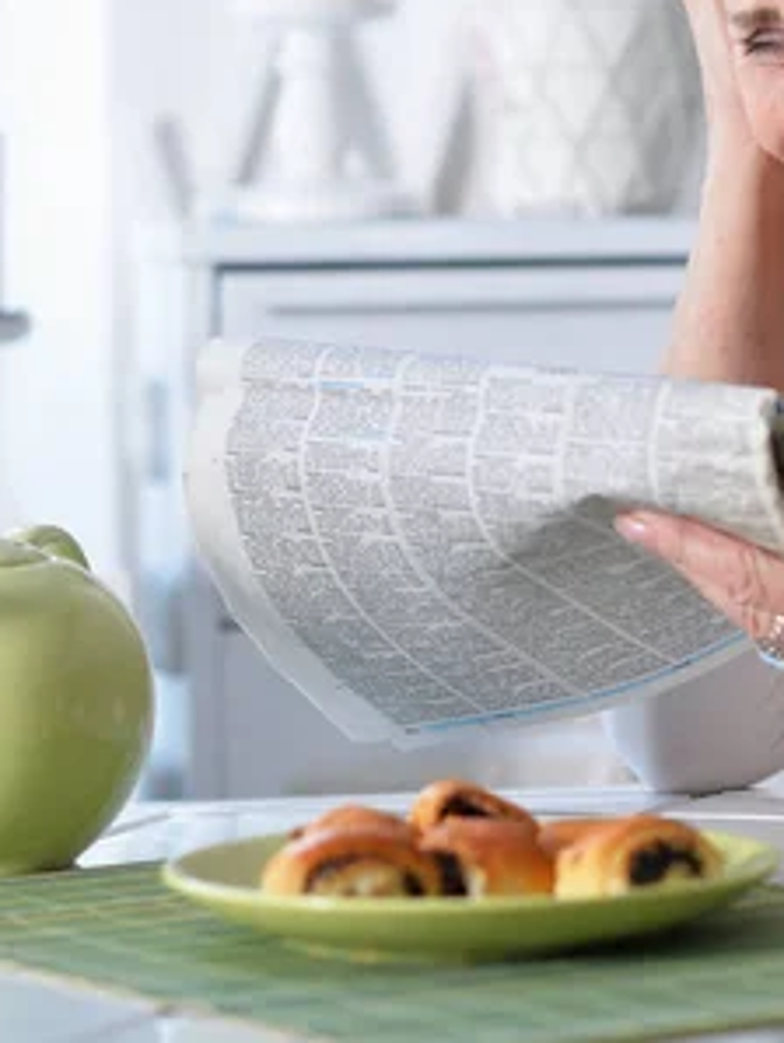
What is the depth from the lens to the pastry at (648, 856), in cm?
185.5
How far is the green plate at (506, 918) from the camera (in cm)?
183.0
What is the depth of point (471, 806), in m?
1.900
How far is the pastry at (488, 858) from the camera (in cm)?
185.1
